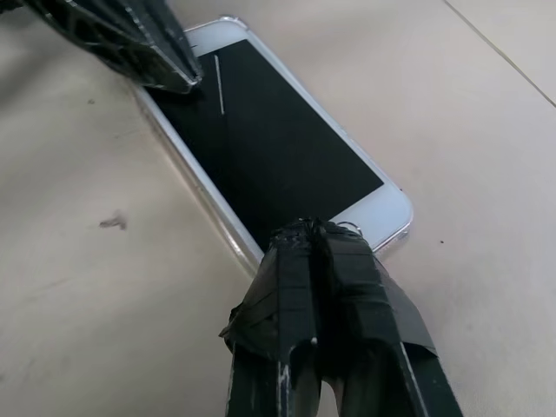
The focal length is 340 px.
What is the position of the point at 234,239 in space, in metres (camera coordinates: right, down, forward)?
(-0.013, 0.010, 0.115)

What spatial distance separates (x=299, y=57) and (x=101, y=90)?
85 mm

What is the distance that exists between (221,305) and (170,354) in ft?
0.07

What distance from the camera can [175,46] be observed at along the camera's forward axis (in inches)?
4.43

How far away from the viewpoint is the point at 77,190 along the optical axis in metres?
0.12

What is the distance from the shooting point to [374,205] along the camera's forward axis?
0.12 metres

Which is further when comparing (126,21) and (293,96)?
(293,96)

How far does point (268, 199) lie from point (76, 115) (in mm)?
81

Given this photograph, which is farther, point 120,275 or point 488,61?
point 488,61

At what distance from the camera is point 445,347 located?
11.1cm

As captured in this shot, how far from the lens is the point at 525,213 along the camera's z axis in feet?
0.45

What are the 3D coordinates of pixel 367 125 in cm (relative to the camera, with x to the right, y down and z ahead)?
(4.0, -3.5, 14.4)

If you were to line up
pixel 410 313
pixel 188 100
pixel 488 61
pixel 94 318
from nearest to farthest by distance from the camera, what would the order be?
1. pixel 410 313
2. pixel 94 318
3. pixel 188 100
4. pixel 488 61

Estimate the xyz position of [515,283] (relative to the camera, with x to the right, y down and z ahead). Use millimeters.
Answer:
(89, 28, 124)

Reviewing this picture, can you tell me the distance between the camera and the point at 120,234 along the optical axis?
11.3 cm

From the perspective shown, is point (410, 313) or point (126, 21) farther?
point (126, 21)

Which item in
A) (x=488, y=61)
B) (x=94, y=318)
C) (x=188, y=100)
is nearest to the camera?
(x=94, y=318)

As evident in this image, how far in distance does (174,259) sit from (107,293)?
22mm

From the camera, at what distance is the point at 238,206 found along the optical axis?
0.367ft

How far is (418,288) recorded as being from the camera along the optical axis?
11.8cm

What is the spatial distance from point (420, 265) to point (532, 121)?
103mm

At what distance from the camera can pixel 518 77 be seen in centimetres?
17.5
